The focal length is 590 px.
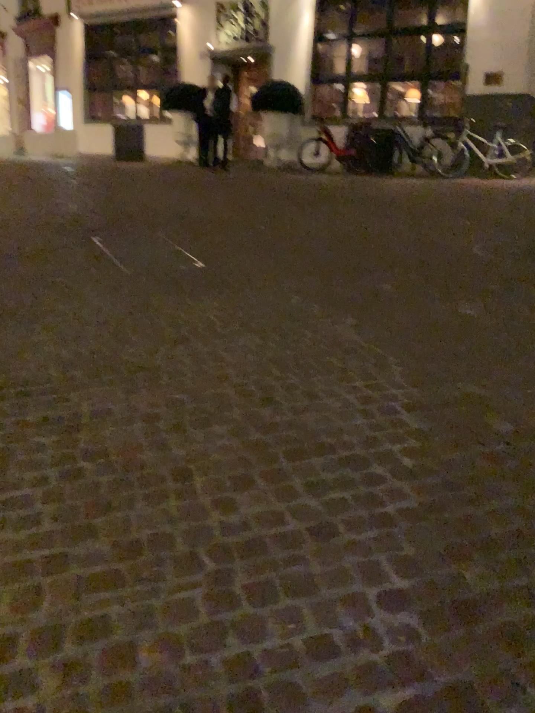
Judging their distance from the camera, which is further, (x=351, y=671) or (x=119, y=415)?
(x=119, y=415)

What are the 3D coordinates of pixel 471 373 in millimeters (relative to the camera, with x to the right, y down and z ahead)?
(1034, 124, 2980)

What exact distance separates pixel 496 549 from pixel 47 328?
256 centimetres

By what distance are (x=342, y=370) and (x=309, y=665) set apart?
1.68 m

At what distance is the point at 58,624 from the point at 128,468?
69cm

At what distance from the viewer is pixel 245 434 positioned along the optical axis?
237 cm

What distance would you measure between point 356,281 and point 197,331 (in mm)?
1541

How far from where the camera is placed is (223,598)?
1584 mm

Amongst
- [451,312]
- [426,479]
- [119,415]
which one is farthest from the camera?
[451,312]

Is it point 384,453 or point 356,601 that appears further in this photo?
point 384,453

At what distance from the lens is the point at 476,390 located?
281 centimetres

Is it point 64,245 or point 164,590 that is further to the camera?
point 64,245

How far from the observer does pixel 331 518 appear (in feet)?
6.27

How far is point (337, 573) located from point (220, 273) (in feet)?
10.0

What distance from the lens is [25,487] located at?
1995 mm

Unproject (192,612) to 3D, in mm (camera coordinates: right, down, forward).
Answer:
(-193, 689, 1538)

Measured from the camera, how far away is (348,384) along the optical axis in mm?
2799

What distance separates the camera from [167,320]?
350cm

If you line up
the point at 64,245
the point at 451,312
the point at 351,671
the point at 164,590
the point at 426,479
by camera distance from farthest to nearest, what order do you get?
the point at 64,245 > the point at 451,312 > the point at 426,479 > the point at 164,590 > the point at 351,671

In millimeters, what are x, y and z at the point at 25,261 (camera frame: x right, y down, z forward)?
(-1834, -660, 4480)

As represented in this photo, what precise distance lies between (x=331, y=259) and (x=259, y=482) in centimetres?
321

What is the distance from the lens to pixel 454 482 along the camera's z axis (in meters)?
2.12

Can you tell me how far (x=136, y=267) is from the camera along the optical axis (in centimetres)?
447
